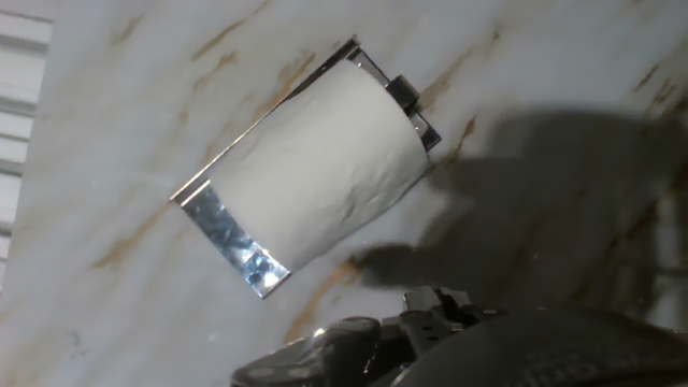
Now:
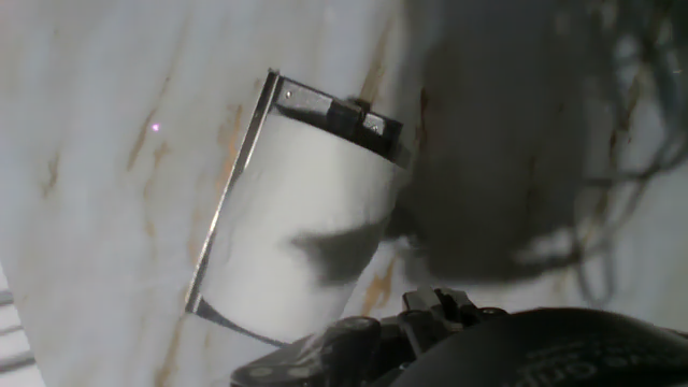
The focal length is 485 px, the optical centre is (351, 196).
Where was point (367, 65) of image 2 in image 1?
[432, 74]
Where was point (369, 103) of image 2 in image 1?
[422, 106]
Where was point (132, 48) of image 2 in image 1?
out of view
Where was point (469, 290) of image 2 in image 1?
hidden
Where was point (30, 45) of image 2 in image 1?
out of view
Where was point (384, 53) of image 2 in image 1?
[451, 70]
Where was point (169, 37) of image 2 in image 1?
out of view
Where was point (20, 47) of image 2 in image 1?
out of view
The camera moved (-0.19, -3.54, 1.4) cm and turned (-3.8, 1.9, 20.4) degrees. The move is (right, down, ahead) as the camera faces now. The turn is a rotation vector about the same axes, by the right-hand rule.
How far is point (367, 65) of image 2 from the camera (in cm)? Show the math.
In image 1: (432, 74)
Lens distortion: small
With the camera's turn undone = (432, 74) rotated by (3.8, -1.9, -20.4) degrees = (363, 22)
Parallax in y = 22 − 65 = -43 px
Pixels from centre = 22 − 196 = -174 px
Depth = (focal length × move down − pixels from centre × move ahead) ÷ parallax = (485 × (-3.54) − (-174) × 1.4) ÷ (-43) = (-1716.9 − (-243.6)) ÷ (-43) = -1473.3 ÷ (-43) = 34.3 cm
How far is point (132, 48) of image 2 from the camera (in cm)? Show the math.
In image 1: out of view, so can't triangulate
Depth by eye ≈ 34.4 cm
